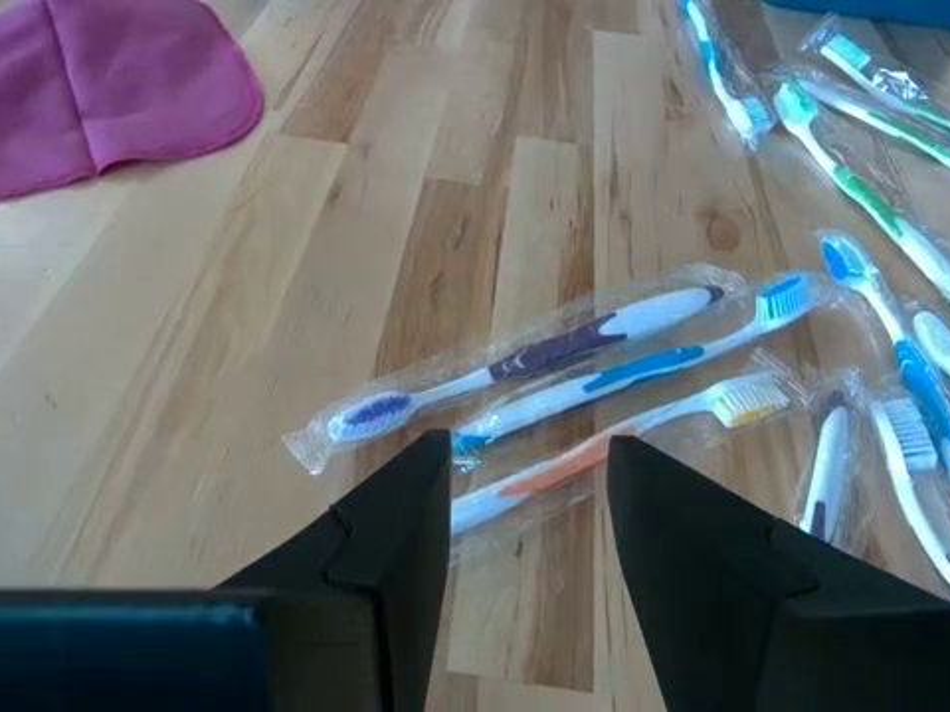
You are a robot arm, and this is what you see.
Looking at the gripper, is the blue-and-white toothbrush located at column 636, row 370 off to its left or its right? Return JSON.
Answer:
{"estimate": "right"}
